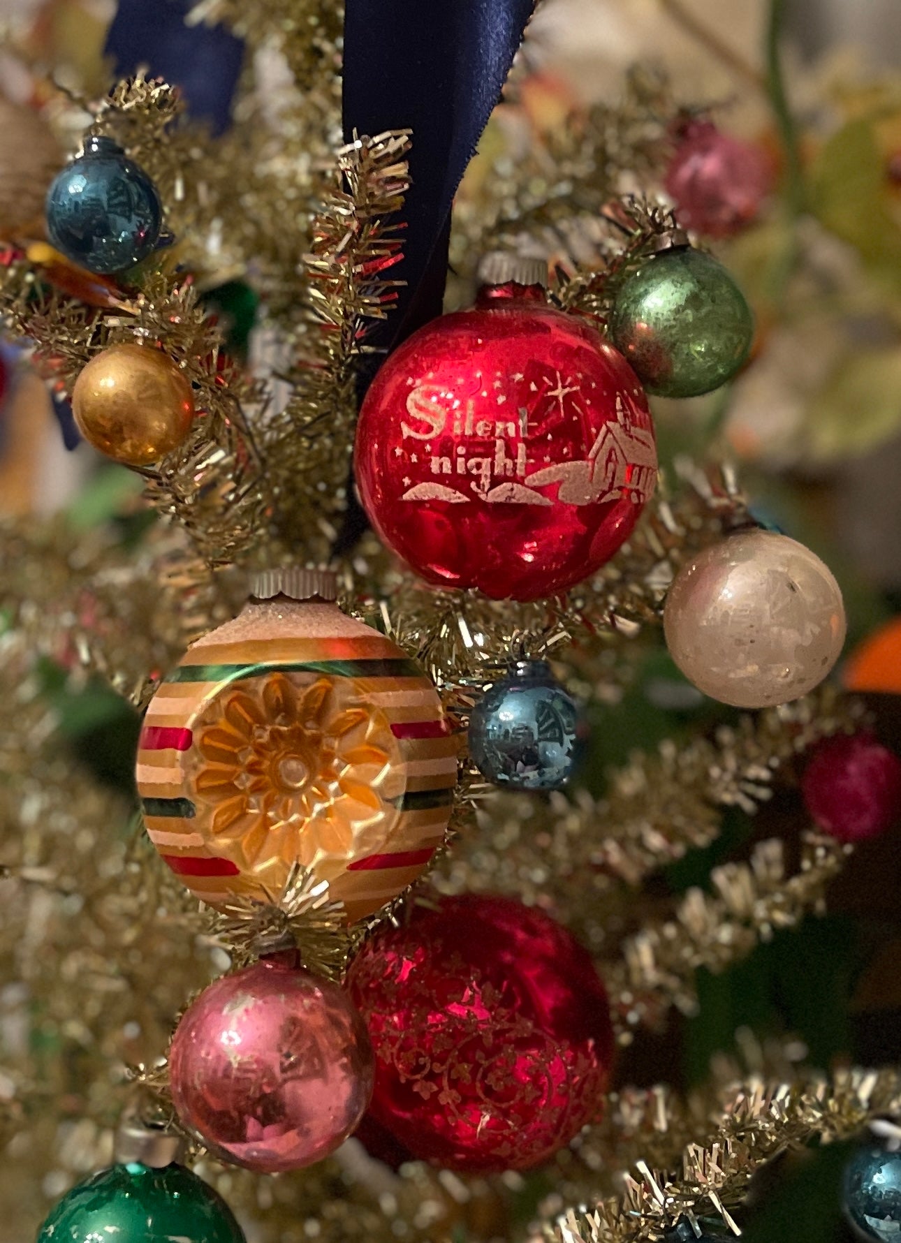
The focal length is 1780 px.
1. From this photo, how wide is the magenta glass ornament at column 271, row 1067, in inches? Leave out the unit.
1.6
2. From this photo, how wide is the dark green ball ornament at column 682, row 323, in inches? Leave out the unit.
1.2
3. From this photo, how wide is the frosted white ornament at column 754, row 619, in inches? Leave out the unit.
1.5
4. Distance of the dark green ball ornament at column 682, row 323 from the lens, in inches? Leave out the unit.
15.1
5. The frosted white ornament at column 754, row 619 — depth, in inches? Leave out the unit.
14.9
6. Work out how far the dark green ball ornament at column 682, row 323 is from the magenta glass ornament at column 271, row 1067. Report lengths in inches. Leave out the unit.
7.0
